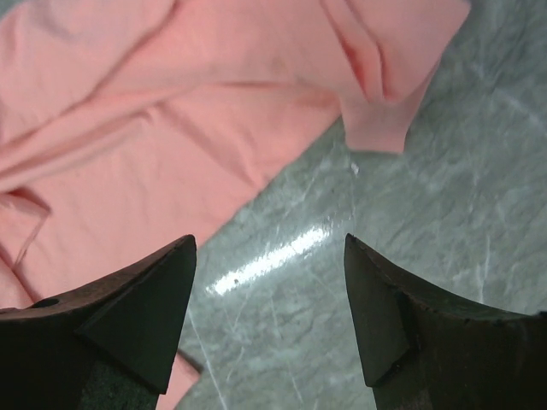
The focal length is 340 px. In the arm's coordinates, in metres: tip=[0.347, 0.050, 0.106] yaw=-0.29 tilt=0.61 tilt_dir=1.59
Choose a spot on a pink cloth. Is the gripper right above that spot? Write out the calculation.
Pink cloth: at (152, 113)
Spot straight below the gripper: (301, 190)
Offset right in the image ≈ -0.107 m
Offset up in the image ≈ 0.052 m
Image right, in the arm's axes = (cos(yaw), sin(yaw)) = (cos(-0.29), sin(-0.29)) = (0.958, -0.286)
Image up, in the arm's axes = (-sin(yaw), cos(yaw)) = (0.286, 0.958)
Move = offset right * image right + offset up * image up = -0.107 * (0.958, -0.286) + 0.052 * (0.286, 0.958) = (-0.088, 0.080) m
Target = tip + move = (0.347, 0.050) + (-0.088, 0.080) = (0.259, 0.130) m
Length of the move = sqrt((-0.088)^2 + 0.080^2) = 0.119 m
Lined up (within 0.02 m)? 0.119 >= 0.02, so no
